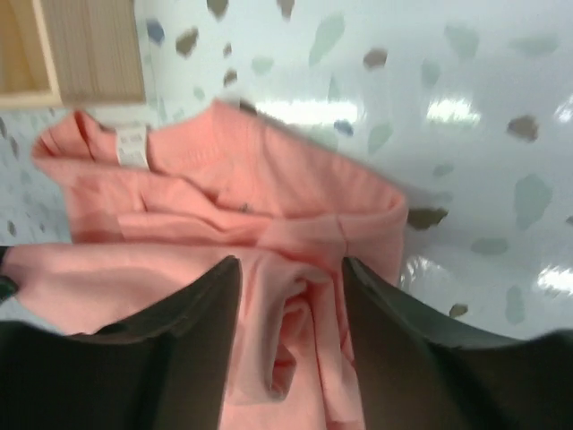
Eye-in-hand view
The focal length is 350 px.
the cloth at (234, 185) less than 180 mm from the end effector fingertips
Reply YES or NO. YES
